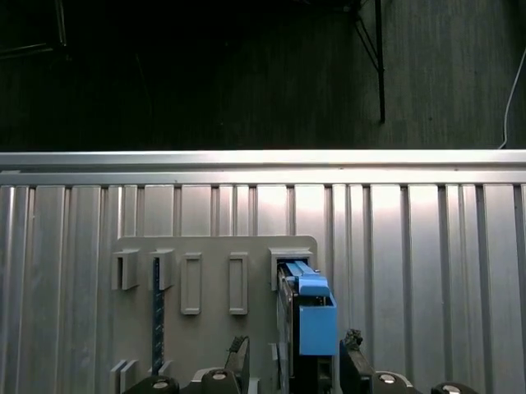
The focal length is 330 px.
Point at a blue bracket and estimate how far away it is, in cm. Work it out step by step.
Location: (318, 330)
Edge pixels: (299, 310), (336, 304)
Apparent size = √((336 − 299)² + (310 − 304)²) = 37 px
Actual size ≈ 2.1 cm
Distance = focal length × actual size / apparent size = 330 × 2.1 / 37 = 18.7 cm
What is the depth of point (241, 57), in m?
1.14
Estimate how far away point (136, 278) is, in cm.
32.2
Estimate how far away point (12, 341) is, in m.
0.33
